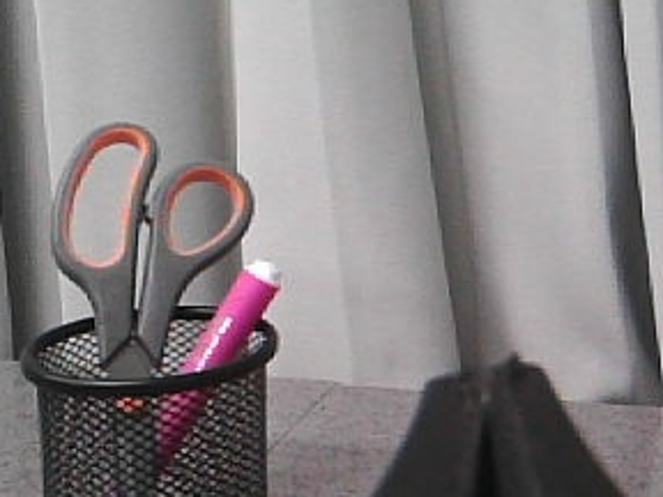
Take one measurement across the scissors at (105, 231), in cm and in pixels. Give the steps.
Physical size ≈ 6.2 cm
Endpoints: (56, 199), (187, 284)
Size in the image = √((187 - 56)² + (284 - 199)²) = 156 px
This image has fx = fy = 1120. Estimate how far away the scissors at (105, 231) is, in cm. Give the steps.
Depth = focal length · physical size / size in the image = 1120 · 6.2 / 156 = 44.5 cm
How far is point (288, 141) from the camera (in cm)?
64.3
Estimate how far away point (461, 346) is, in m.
0.671
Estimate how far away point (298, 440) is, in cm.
57.8
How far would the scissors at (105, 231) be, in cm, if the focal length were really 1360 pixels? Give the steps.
Depth = focal length · physical size / size in the image = 1360 · 6.2 / 156 = 54.1 cm
